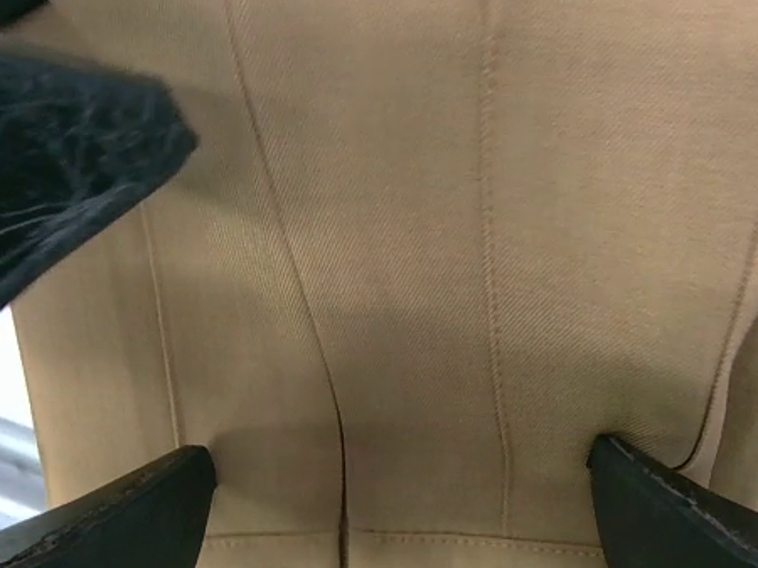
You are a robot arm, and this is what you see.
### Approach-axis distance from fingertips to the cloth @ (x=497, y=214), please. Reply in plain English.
It's 1.8 centimeters.

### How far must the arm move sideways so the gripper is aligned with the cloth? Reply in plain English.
Best guess: 1.9 centimeters right.

